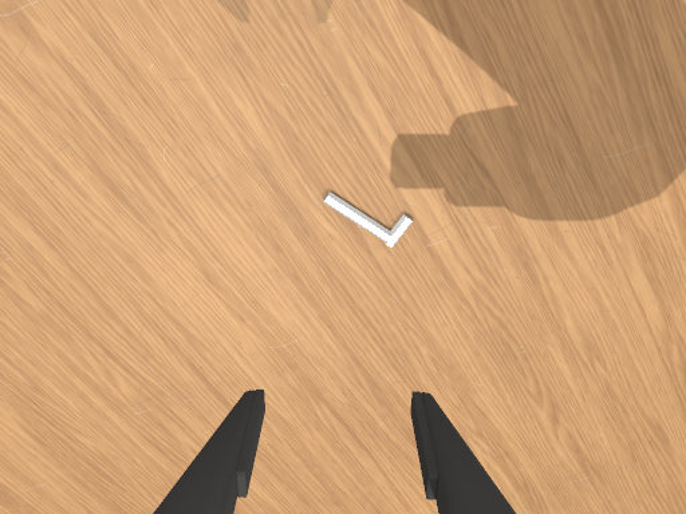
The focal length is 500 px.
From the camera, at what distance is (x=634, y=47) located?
0.27m

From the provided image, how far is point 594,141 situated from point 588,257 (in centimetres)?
7.5

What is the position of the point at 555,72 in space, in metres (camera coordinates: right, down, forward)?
(0.118, -0.102, 0.275)

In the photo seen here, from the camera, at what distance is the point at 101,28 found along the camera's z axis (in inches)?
10.29

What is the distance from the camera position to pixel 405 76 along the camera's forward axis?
274 millimetres

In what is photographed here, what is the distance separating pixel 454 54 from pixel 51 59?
0.714ft

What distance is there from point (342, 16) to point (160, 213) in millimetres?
155

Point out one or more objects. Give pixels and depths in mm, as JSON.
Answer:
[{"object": "hex key", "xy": [367, 221], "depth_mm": 300}]

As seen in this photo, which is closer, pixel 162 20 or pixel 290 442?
pixel 162 20

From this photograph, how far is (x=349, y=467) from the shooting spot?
38.8 centimetres

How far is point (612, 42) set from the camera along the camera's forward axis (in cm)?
26.9

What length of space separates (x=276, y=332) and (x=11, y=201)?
18.0 cm

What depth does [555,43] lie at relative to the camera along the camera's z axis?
0.881 feet

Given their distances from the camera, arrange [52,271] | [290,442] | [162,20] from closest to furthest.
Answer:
[162,20], [52,271], [290,442]

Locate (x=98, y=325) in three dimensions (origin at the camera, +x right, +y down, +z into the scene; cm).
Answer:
(-16.4, 4.6, 33.3)

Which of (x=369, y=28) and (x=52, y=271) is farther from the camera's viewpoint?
(x=52, y=271)

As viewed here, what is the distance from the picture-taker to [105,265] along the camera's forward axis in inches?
12.42

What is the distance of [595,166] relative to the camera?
296mm
